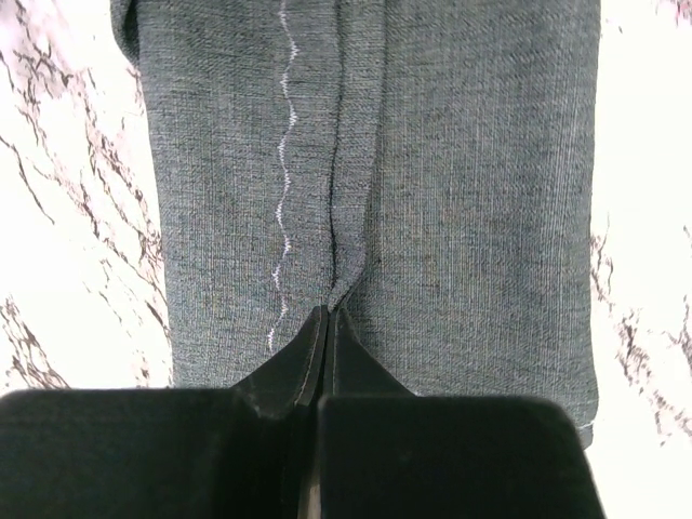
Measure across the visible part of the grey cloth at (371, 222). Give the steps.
Real span: about 15.0 cm
Opposite edges: (162, 222), (588, 222)
Span in the image = 588 - 162 = 426 px
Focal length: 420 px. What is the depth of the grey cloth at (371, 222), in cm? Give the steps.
Depth = focal length * real span / span in the image = 420 * 15.0 / 426 = 14.8 cm
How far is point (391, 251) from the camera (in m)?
0.15
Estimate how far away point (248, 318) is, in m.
0.15
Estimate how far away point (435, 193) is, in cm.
14.6
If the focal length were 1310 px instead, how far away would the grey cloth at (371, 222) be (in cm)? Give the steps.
Depth = focal length * real span / span in the image = 1310 * 15.0 / 426 = 46.1 cm
